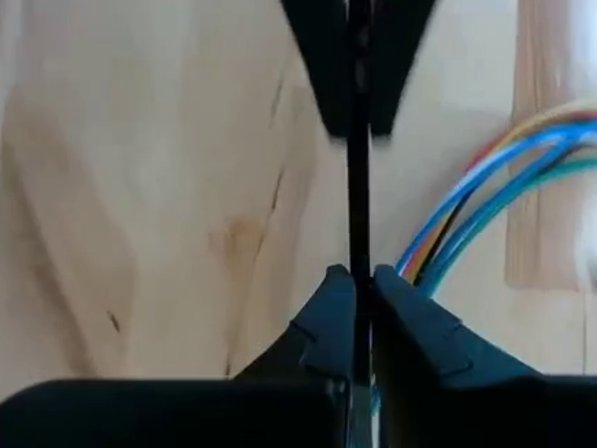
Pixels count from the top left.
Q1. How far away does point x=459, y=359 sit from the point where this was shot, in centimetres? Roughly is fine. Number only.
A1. 6

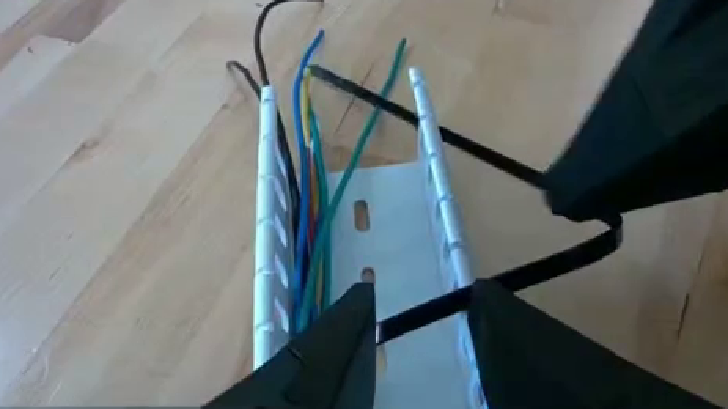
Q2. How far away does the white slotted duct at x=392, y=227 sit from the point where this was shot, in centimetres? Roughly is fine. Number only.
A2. 19

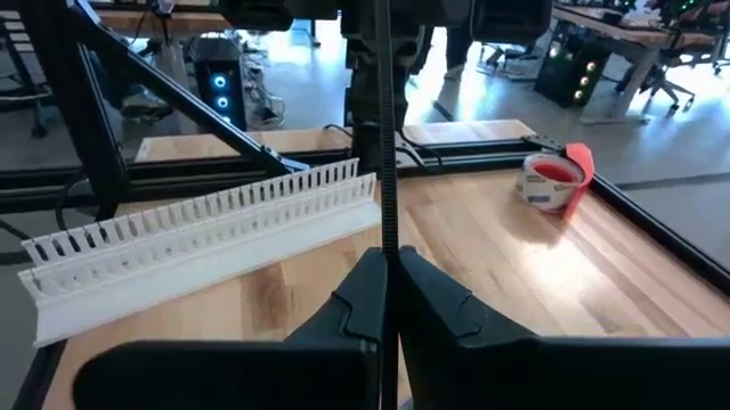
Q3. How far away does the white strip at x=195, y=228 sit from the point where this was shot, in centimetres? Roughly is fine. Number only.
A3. 38

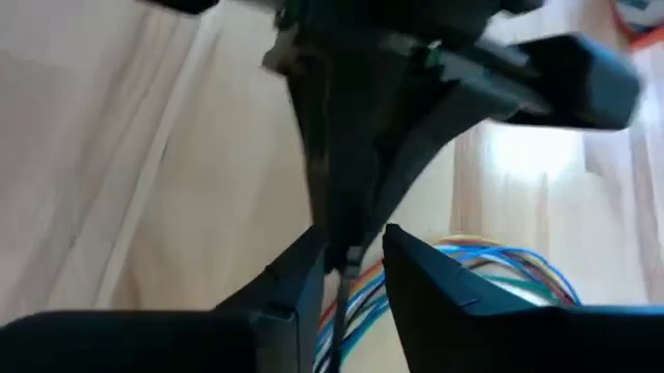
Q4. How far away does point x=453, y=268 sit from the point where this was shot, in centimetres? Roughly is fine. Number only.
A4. 7

